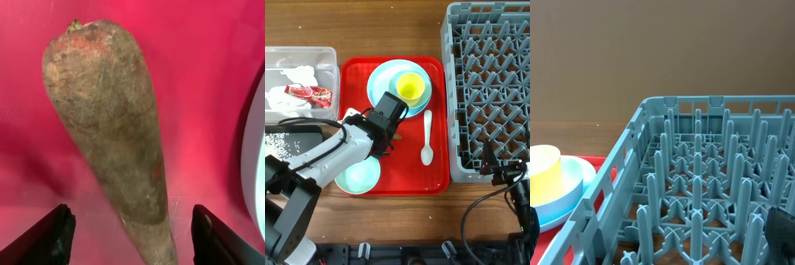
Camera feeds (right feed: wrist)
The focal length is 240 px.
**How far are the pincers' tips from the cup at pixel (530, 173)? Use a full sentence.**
The cup at pixel (530, 173) lies roughly 10.2 in from the fingertips.

